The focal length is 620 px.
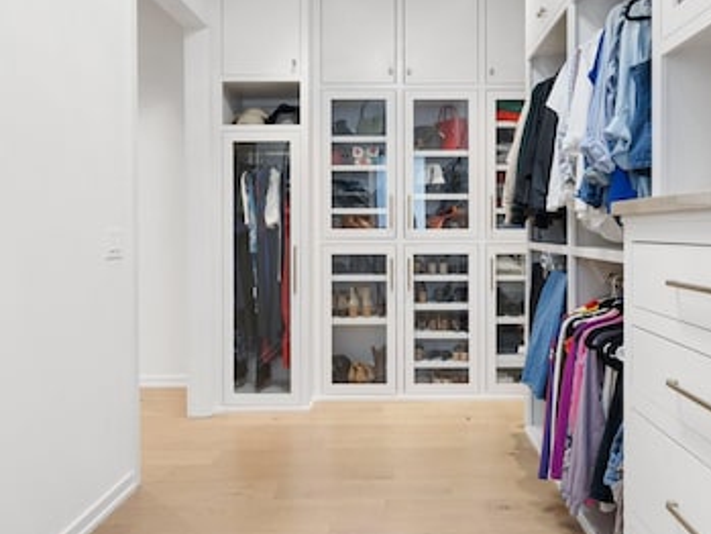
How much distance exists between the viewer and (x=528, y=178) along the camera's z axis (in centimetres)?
250

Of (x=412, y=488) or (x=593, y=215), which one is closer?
(x=593, y=215)

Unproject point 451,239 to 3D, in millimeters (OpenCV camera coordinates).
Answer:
(610, -174, 3813)

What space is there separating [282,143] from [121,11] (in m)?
1.30

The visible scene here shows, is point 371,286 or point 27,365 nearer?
point 27,365

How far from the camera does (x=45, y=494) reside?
2.00 metres

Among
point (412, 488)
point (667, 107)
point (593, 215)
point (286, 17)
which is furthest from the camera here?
point (286, 17)

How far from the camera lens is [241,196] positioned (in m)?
3.67

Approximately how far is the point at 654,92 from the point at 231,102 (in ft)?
9.27

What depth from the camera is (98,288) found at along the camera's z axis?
2329 mm

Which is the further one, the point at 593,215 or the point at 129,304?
the point at 129,304

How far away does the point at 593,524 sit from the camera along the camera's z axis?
6.71 ft

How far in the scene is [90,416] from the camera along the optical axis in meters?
2.27

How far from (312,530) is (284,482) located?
47 cm

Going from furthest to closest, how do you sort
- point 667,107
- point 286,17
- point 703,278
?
point 286,17 → point 667,107 → point 703,278

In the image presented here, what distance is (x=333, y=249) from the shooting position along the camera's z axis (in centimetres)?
389

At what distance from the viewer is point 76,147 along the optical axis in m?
2.17

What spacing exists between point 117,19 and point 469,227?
2241 mm

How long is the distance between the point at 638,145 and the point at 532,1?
62.6 inches

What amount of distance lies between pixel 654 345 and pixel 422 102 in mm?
2874

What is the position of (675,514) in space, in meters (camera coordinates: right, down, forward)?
(0.61, 0.47, 1.14)

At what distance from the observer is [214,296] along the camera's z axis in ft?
11.9

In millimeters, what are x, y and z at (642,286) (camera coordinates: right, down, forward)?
(632, 42, 1301)
